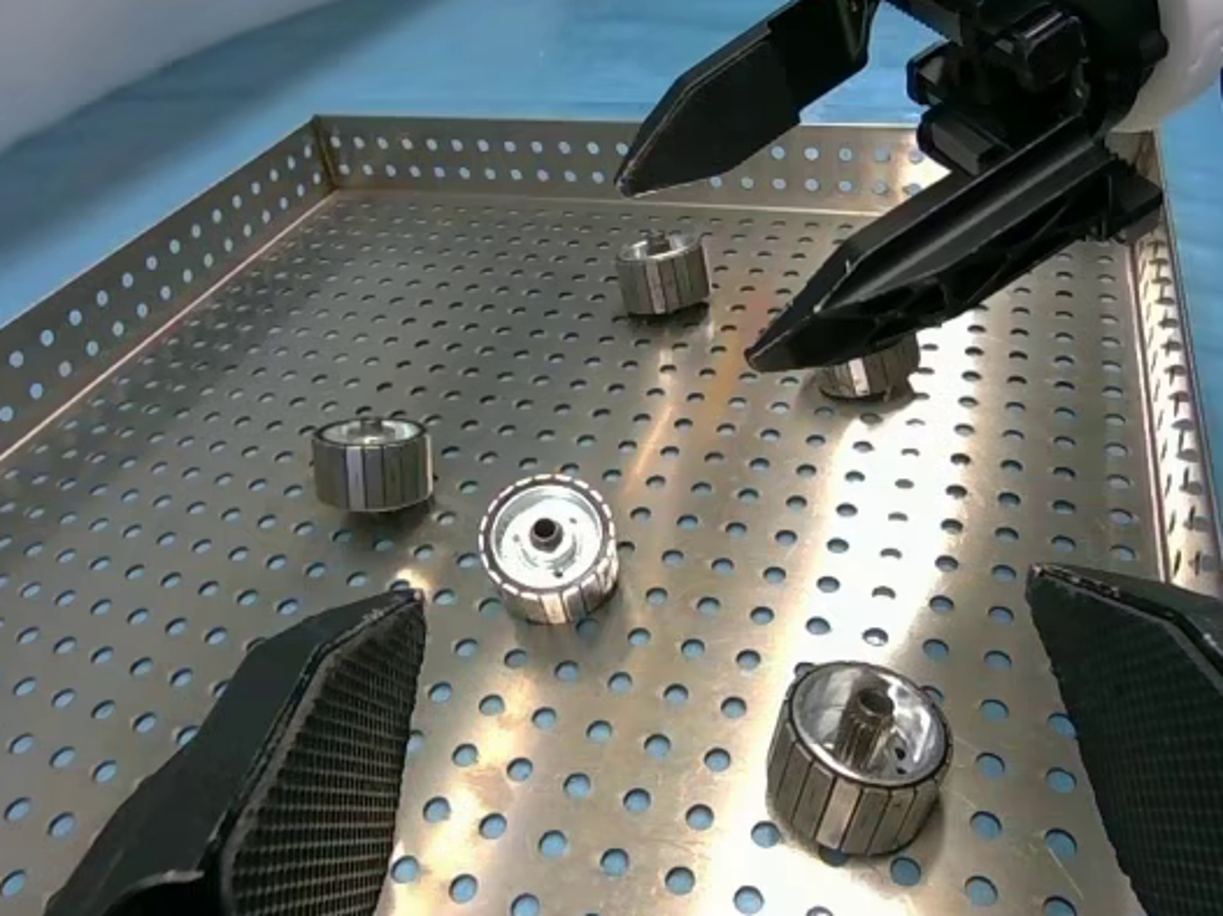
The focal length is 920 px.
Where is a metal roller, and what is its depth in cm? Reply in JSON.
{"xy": [861, 742], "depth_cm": 18.7}
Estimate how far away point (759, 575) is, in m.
0.256
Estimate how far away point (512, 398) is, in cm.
32.6
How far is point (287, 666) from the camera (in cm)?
7.8
